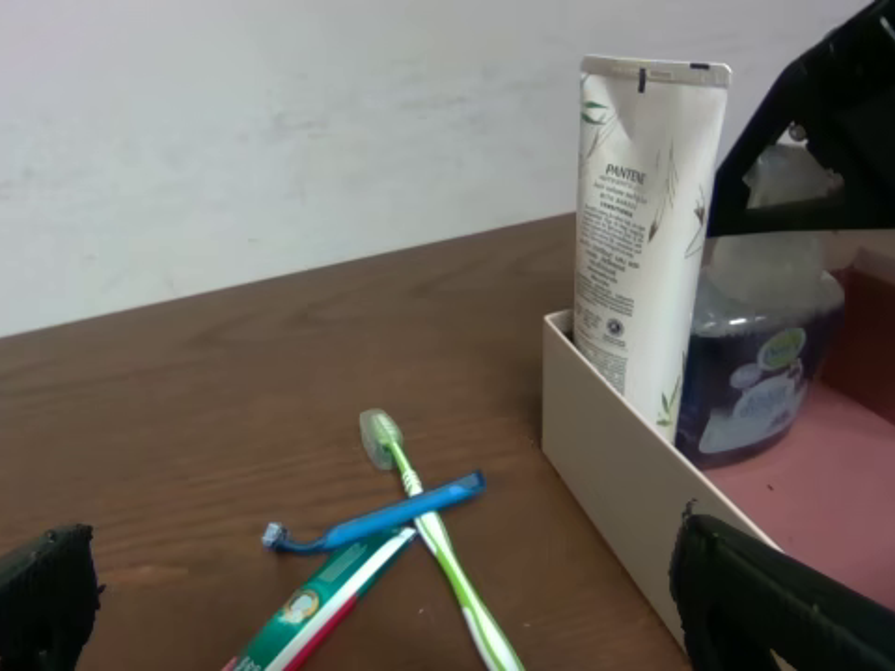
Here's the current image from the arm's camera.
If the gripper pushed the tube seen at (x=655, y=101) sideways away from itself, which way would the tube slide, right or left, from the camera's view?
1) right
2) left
1)
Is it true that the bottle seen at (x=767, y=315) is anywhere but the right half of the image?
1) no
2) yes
1)
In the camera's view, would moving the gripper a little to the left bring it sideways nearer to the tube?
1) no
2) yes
1)
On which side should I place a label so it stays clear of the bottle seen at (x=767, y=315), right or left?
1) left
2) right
1)
